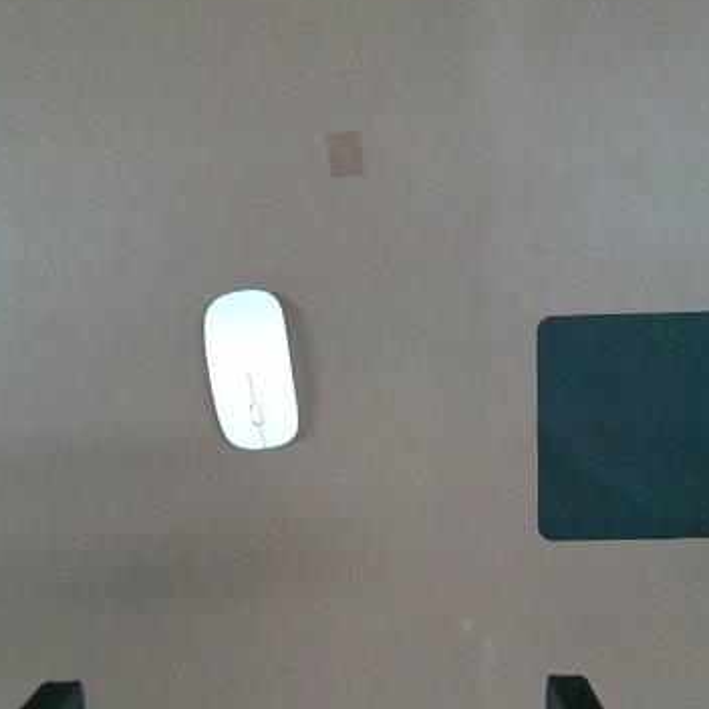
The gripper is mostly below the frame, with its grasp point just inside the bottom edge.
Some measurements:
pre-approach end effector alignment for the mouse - Left: 0.07 metres; up: 0.06 metres.
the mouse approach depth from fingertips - 0.39 metres.
